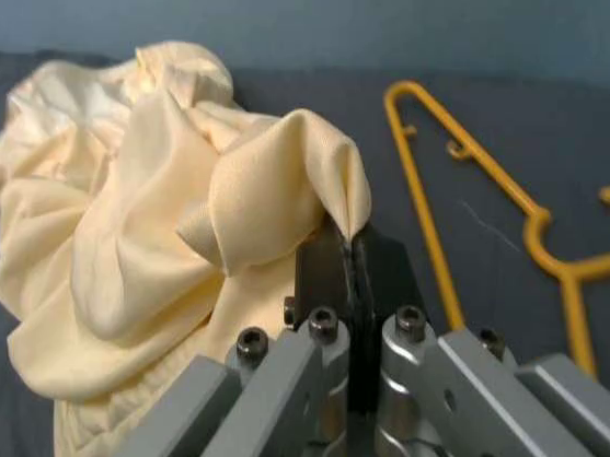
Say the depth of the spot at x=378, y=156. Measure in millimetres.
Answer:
Around 427 millimetres.
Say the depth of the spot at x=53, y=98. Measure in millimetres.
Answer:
Around 508 millimetres.
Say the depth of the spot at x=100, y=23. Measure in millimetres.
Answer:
Around 759 millimetres.
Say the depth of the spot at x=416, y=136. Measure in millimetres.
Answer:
Around 434 millimetres.
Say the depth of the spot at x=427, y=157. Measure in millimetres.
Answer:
Around 408 millimetres.
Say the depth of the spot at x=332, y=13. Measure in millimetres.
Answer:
Around 547 millimetres.
